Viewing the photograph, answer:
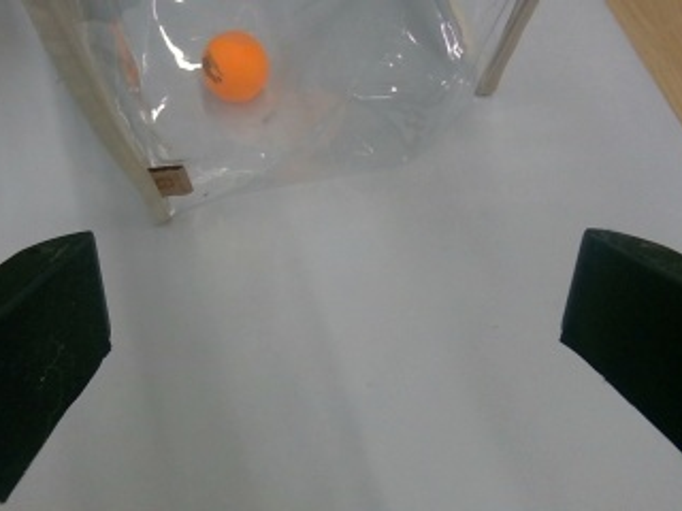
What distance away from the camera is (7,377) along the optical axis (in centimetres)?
5.7

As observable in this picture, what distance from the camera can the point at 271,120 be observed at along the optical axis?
0.959ft

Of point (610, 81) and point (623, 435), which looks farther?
point (610, 81)

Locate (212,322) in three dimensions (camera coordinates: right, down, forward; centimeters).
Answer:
(-7.5, 3.9, 26.1)

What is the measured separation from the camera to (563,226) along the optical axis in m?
0.292

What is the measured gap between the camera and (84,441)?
9.48 inches

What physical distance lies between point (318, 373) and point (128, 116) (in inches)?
7.80

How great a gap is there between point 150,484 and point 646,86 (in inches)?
15.29

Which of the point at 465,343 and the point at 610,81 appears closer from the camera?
the point at 465,343

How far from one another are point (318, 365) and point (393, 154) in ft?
0.450

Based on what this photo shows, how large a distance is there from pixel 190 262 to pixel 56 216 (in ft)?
0.292

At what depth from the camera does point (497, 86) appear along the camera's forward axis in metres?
0.307

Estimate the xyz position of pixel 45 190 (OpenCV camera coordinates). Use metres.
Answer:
(-0.182, -0.040, 0.270)

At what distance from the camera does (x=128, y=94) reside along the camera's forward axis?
11.33 inches

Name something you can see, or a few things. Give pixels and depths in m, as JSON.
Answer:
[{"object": "small brown tag", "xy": [171, 182], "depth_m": 0.233}, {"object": "bag", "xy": [342, 96], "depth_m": 0.300}, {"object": "ball", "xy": [235, 67], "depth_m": 0.275}]

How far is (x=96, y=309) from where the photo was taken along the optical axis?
3.12 inches

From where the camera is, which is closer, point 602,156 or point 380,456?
point 380,456

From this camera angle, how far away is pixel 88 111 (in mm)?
167
